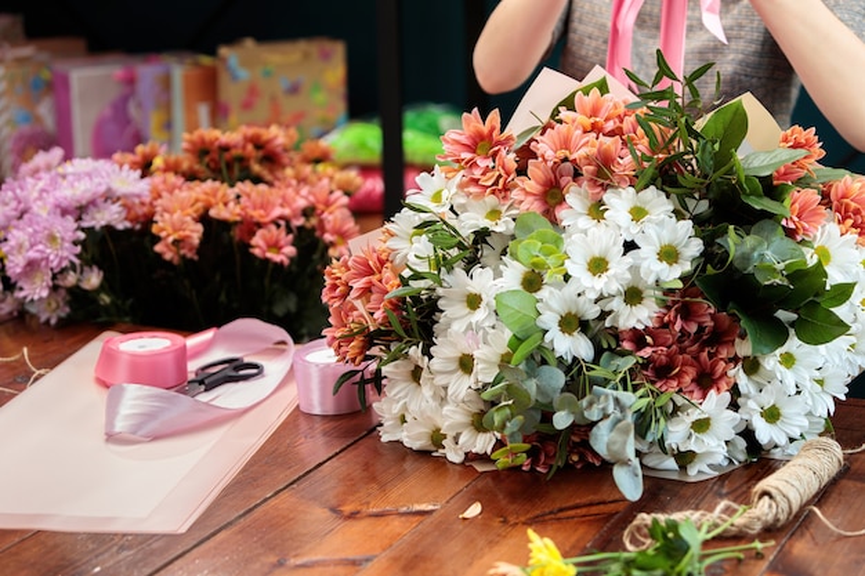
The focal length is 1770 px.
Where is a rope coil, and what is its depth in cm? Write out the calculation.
Position in the image: (763, 499)
Edges: (625, 546), (843, 463)
Size in pixels = √((843 - 625)² + (546 - 463)²) = 233 px
Real size ≈ 18.9 cm
Distance from the camera = focal length · real size / size in pixels = 1770 · 18.9 / 233 = 143.6 cm
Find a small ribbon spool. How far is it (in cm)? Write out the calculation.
Position in the image: (143, 359)
Edges: (97, 362), (185, 358)
Size in pixels = √((185 - 97)² + (362 - 358)²) = 88 px
Real size ≈ 8.7 cm
Distance from the camera = focal length · real size / size in pixels = 1770 · 8.7 / 88 = 175.0 cm
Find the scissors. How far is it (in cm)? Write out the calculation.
Position in the image: (221, 375)
Edges: (187, 384), (261, 365)
Size in pixels = √((261 - 187)² + (384 - 365)²) = 76 px
Real size ≈ 7.7 cm
Distance from the camera = focal length · real size / size in pixels = 1770 · 7.7 / 76 = 179.3 cm
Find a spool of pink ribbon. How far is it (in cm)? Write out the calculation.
Position in the image: (324, 380)
Edges: (304, 346), (341, 413)
Size in pixels = √((341 - 304)² + (413 - 346)²) = 77 px
Real size ≈ 7.3 cm
Distance from the camera = focal length · real size / size in pixels = 1770 · 7.3 / 77 = 167.8 cm
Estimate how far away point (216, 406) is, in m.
1.656
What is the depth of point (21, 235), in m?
1.937
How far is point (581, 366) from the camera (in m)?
1.497
